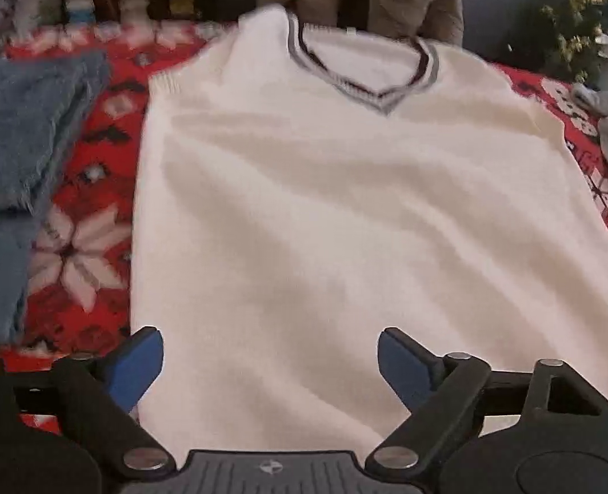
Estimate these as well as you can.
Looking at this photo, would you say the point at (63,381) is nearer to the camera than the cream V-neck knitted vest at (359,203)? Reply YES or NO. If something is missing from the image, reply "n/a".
YES.

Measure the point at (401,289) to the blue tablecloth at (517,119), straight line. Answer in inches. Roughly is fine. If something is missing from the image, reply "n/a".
n/a

